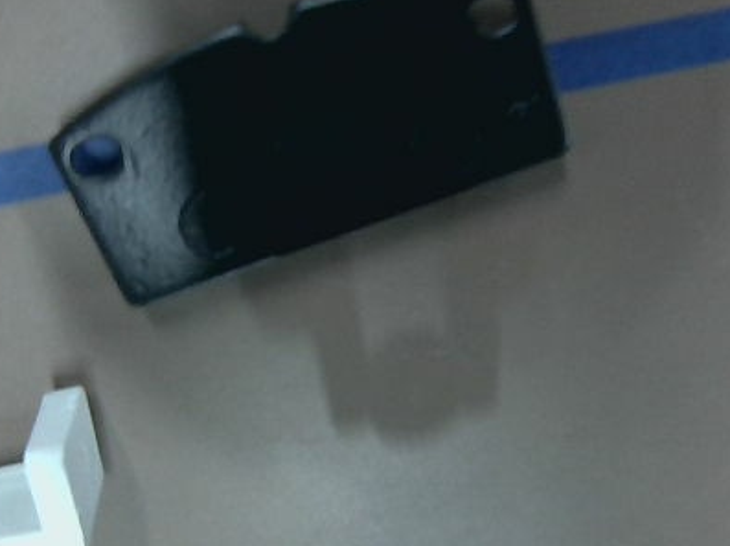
Depth of the spot at pixel 317,344 from the viewer?
A. 0.370 m
B. 0.761 m
C. 0.180 m
D. 0.087 m
C
Let me know the depth of the spot at pixel 455,79.
A. 0.155 m
B. 0.078 m
C. 0.039 m
A
need distance the spot at pixel 455,79 to the spot at pixel 675,89
A. 0.048 m
B. 0.074 m
C. 0.020 m
D. 0.031 m
A
what depth is the spot at pixel 675,89 at
A. 0.036 m
B. 0.078 m
C. 0.169 m
C
I want the depth gap: how far behind the spot at pixel 545,61 is the spot at pixel 650,239?
0.024 m
So how far away from us is the spot at pixel 725,403 in this picture?
A. 0.193 m
B. 0.314 m
C. 0.073 m
D. 0.119 m
A
